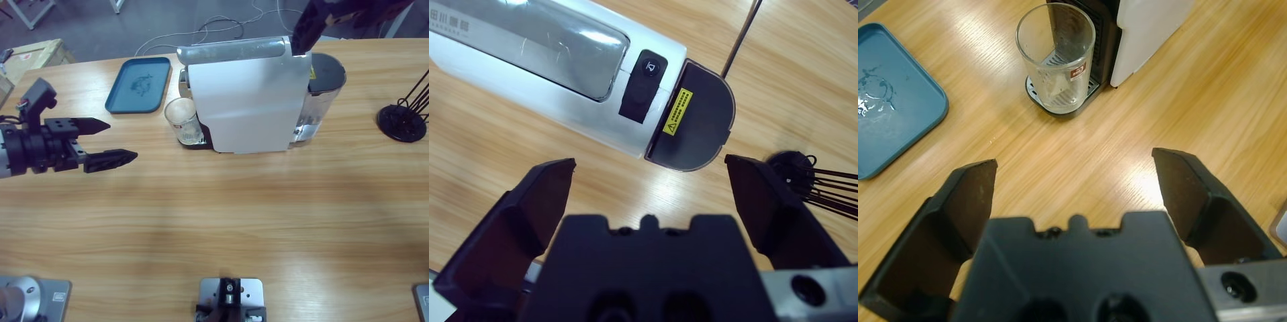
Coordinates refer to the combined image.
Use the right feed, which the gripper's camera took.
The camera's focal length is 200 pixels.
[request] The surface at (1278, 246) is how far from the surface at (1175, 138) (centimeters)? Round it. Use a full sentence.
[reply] The Euclidean distance from the surface at (1175, 138) to the surface at (1278, 246) measures 18 cm.
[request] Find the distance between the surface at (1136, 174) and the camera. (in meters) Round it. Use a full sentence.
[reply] The surface at (1136, 174) appears at a camera distance of 0.26 m.
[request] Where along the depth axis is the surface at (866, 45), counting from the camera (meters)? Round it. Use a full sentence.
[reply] The depth of the surface at (866, 45) is 0.30 m.
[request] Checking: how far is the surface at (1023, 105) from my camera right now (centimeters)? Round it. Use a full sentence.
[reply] The distance between the lens and the surface at (1023, 105) is 29 cm.
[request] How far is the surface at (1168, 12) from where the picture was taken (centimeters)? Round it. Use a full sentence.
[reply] Seen from the camera, the surface at (1168, 12) lies at a depth of 23 cm.
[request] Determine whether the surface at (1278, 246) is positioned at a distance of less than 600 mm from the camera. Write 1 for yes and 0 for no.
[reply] 1
